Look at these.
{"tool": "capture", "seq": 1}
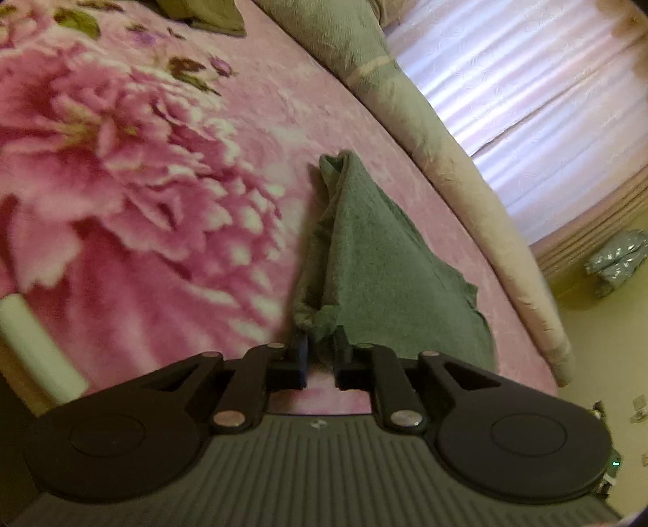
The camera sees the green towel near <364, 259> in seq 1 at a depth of 20.0cm.
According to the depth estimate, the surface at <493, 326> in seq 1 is 50.0cm from the camera.
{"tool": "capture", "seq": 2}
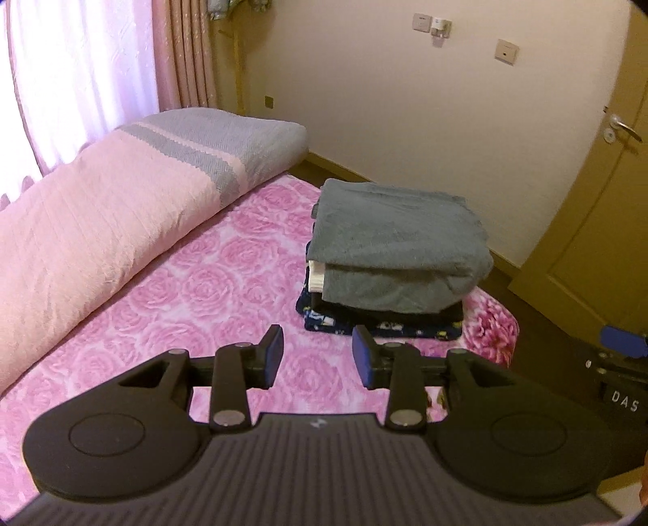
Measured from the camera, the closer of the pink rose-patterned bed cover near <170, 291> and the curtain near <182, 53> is the pink rose-patterned bed cover.
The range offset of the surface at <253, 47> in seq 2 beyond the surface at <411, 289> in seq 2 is 107.2cm.
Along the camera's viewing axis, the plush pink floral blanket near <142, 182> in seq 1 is 13.6cm out.
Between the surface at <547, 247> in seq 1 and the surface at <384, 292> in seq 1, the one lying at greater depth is the surface at <547, 247> in seq 1.
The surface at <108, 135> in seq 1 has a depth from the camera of 12.9cm.
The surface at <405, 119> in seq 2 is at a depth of 131.7cm.
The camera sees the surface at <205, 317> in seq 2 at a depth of 56.3cm.
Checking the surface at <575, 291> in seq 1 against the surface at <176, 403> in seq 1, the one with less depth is the surface at <176, 403> in seq 1.
